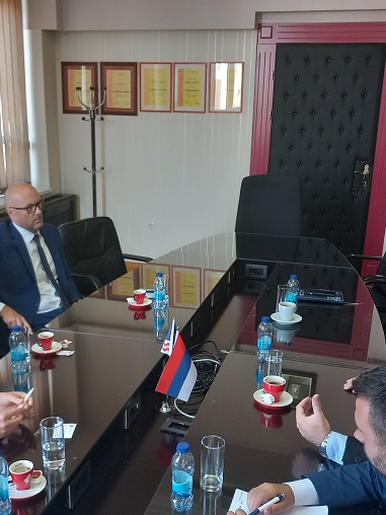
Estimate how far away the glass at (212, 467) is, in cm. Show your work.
Edges: (212, 434), (211, 493)
Actual span ≈ 13.6 cm
Span in the image = √((212 - 211)² + (493 - 434)²) = 59 px
Focal length ≈ 630 px
Distance from the camera = focal length × actual span / span in the image = 630 × 13.6 / 59 = 145.2 cm
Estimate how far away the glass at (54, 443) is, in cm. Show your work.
Edges: (50, 416), (55, 469)
Actual span ≈ 13.7 cm
Span in the image = √((55 - 50)² + (469 - 416)²) = 53 px
Distance from the camera = focal length × actual span / span in the image = 630 × 13.7 / 53 = 162.8 cm
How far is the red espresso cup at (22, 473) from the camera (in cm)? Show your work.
Edges: (21, 460), (21, 490)
Actual span ≈ 7.3 cm
Span in the image = 490 - 460 = 30 px
Distance from the camera = focal length × actual span / span in the image = 630 × 7.3 / 30 = 153.3 cm
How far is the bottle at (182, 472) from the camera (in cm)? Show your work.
Edges: (182, 441), (182, 511)
Actual span ≈ 16.1 cm
Span in the image = 511 - 441 = 70 px
Distance from the camera = focal length × actual span / span in the image = 630 × 16.1 / 70 = 144.9 cm
